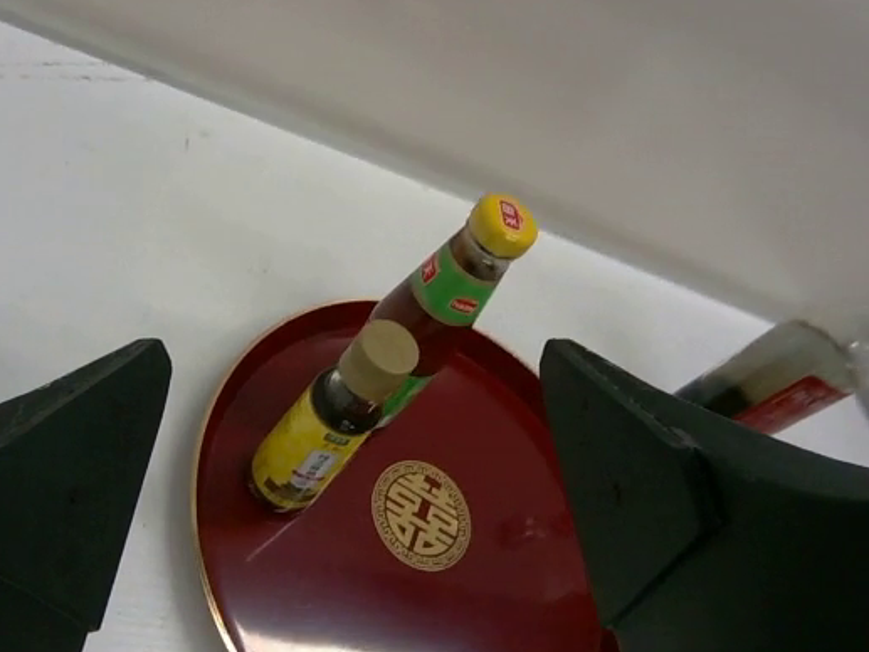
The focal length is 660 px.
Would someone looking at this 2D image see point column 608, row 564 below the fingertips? yes
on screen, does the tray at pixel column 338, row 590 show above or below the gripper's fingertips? below
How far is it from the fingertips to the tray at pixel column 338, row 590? 10 inches
